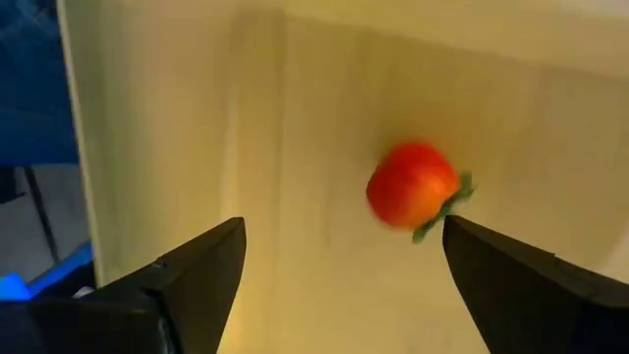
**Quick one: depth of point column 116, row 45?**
about 16.1cm

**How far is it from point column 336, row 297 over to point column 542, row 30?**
about 15.1cm

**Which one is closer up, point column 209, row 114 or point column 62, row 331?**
point column 62, row 331

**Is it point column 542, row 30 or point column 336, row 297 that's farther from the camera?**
point column 336, row 297

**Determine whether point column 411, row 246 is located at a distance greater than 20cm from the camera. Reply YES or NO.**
NO

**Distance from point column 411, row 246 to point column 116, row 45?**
about 17.6cm

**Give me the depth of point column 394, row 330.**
about 17.3cm

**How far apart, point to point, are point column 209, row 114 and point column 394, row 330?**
about 15.0cm

